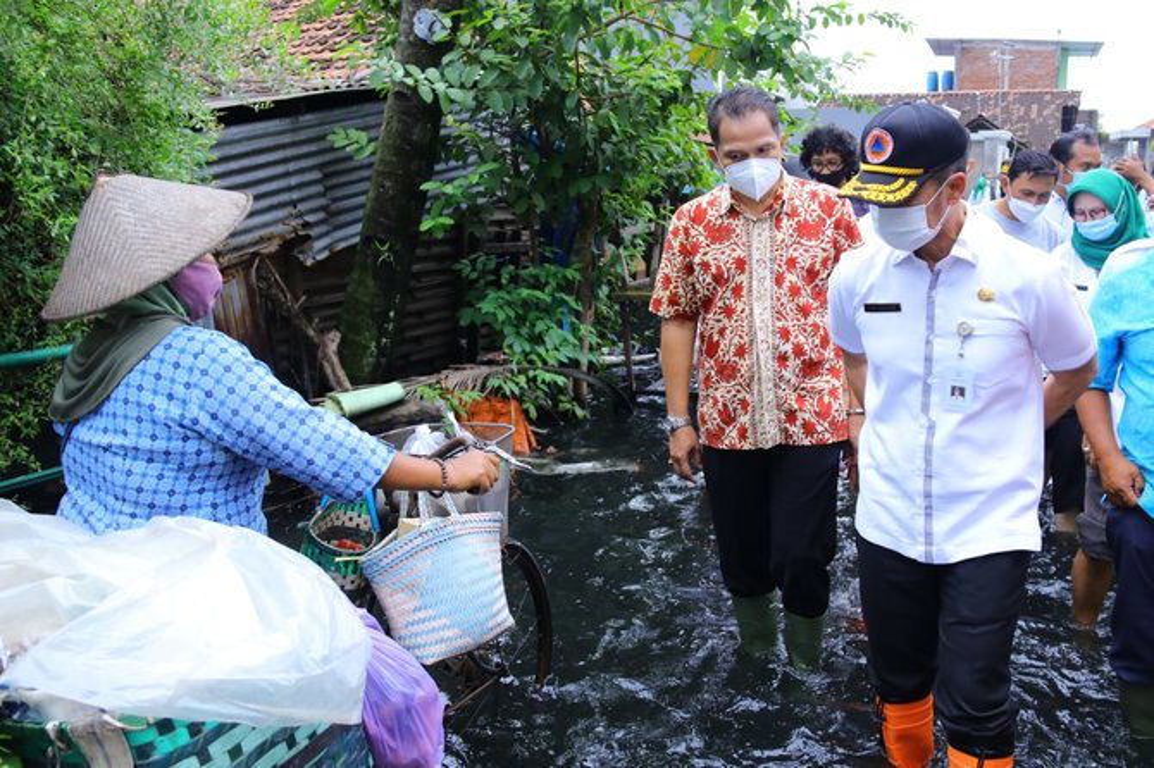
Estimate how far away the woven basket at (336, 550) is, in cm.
359.0
